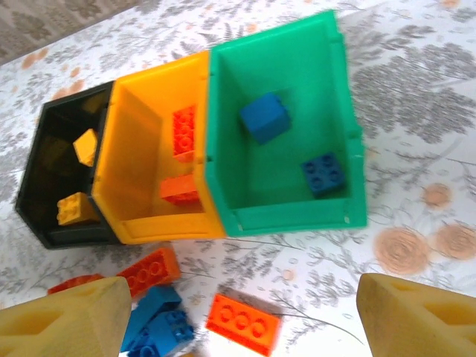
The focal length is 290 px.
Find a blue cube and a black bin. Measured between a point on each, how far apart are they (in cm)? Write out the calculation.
Blue cube: pixel (265, 116), depth ~ 28.8 cm
Black bin: pixel (41, 179), depth ~ 34.7 cm
Gap across the image ~ 27.3 cm
Depth gap = 34.7 - 28.8 = 5.9 cm
Straight-line distance = sqrt(gap across the image**2 + depth gap**2) = sqrt(27.3**2 + 5.9**2) = 27.9 cm
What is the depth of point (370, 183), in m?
0.263
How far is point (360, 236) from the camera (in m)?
0.252
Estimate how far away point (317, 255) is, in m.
0.260
